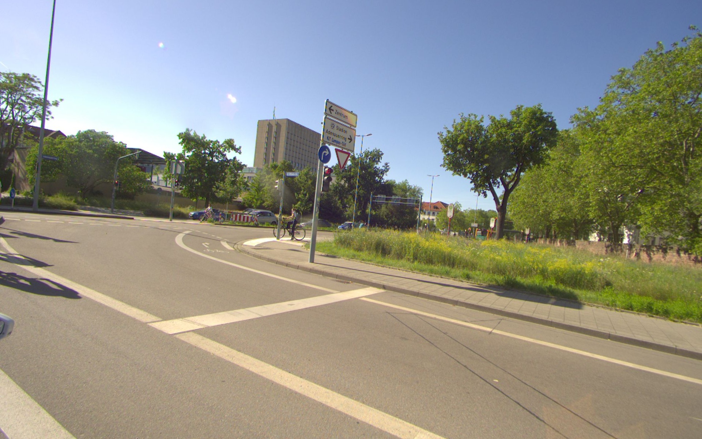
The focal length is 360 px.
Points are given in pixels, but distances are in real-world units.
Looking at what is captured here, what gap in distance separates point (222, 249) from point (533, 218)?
1993 inches

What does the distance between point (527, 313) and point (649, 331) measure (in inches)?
93.5

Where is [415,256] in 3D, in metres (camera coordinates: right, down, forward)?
(2.49, 1.05, 14.26)

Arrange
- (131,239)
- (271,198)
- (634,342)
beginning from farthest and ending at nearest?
1. (271,198)
2. (131,239)
3. (634,342)

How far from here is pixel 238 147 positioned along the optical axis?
55.1 meters

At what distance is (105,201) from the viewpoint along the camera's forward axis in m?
42.4

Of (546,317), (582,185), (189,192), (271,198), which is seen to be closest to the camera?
(546,317)

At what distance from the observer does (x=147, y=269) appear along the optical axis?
26.8 ft

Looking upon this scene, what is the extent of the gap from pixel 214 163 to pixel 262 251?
41094mm

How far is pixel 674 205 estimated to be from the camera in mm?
29039

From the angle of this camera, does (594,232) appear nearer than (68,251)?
No

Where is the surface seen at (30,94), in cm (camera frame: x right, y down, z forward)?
(-4905, -1977, 5498)

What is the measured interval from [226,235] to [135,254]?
27.7 feet

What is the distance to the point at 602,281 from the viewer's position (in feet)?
36.7

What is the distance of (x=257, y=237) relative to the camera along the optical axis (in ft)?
64.5

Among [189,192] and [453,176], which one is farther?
[189,192]

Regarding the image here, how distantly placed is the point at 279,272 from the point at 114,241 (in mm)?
6199

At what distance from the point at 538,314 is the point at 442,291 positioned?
2.35m

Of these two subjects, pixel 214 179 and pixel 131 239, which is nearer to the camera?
pixel 131 239

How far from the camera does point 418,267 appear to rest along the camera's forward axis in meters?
12.9

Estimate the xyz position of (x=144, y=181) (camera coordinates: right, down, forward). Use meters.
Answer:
(-25.47, -5.64, 44.26)

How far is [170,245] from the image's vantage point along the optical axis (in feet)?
43.2

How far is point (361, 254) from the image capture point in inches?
567
